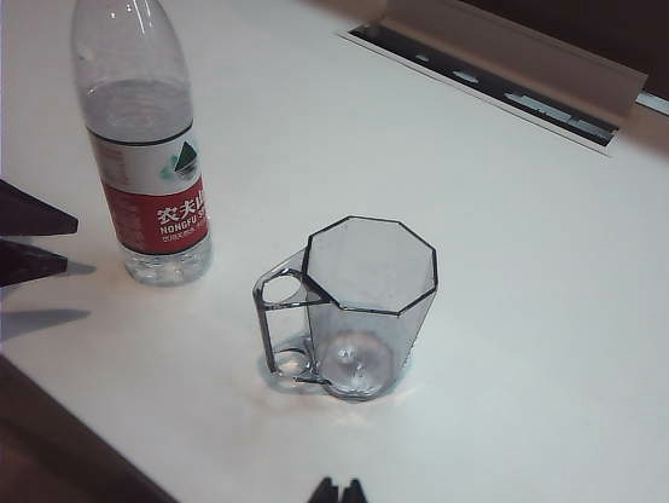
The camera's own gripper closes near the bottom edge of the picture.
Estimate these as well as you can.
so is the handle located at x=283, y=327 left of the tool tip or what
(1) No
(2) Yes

2

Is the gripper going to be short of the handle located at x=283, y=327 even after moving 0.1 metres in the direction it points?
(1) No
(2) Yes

2

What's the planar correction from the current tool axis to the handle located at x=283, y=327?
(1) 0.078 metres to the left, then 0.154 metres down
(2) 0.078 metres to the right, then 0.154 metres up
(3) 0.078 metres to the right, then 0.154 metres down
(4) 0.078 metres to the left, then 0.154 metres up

1

